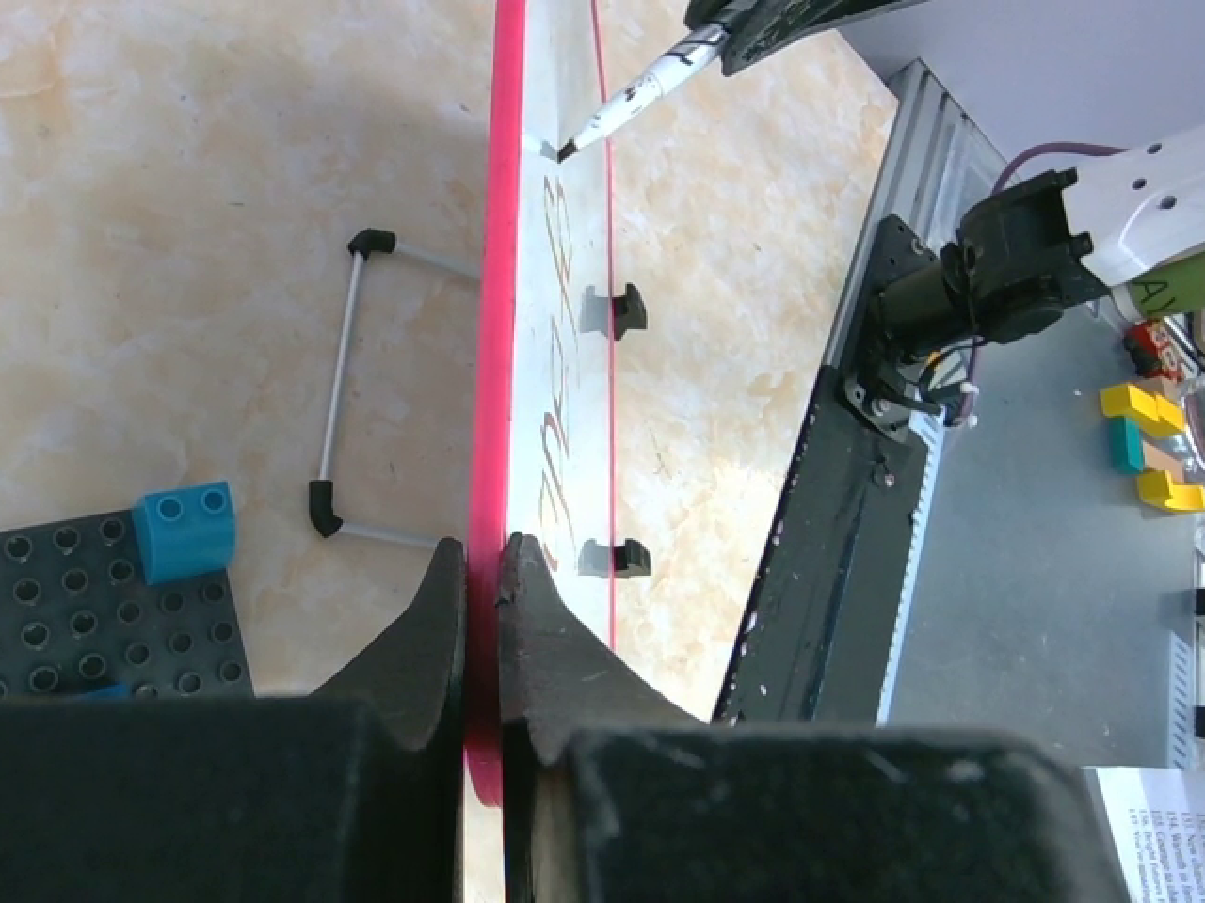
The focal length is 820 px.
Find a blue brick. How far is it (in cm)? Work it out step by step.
Position in the image: (185, 522)
Endpoints: (139, 541), (233, 523)
Apparent size = √((233 - 139)² + (541 - 523)²) = 96 px
True size ≈ 3.4 cm
Depth = focal length × true size / apparent size = 820 × 3.4 / 96 = 29.0 cm
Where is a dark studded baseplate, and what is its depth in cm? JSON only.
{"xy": [19, 612], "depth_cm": 29.1}
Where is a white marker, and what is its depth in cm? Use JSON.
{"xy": [684, 61], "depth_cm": 23.0}
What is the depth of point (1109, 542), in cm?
72.9
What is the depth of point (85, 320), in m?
0.34
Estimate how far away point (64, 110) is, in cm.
35.2
